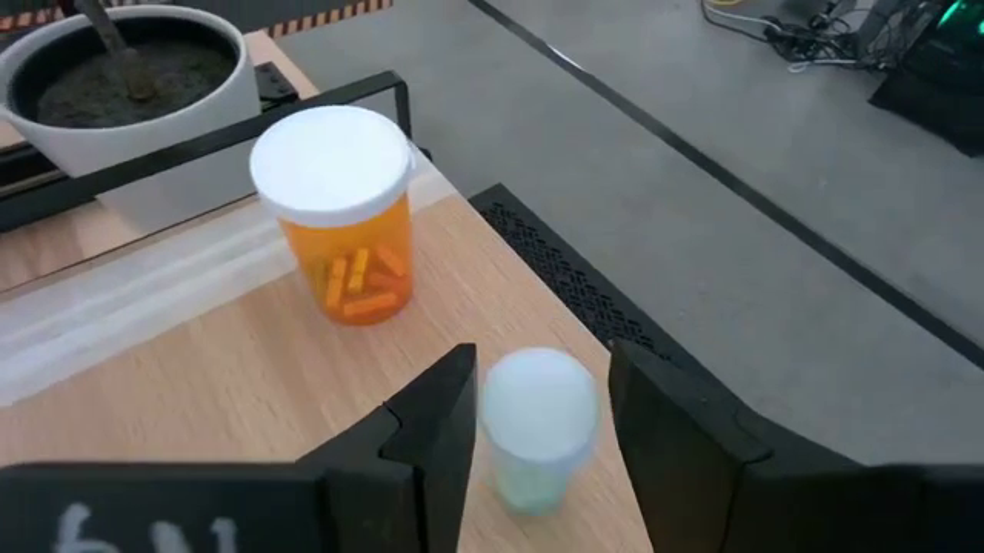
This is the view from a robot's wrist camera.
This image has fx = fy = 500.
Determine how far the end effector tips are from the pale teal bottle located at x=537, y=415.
1.9 centimetres.
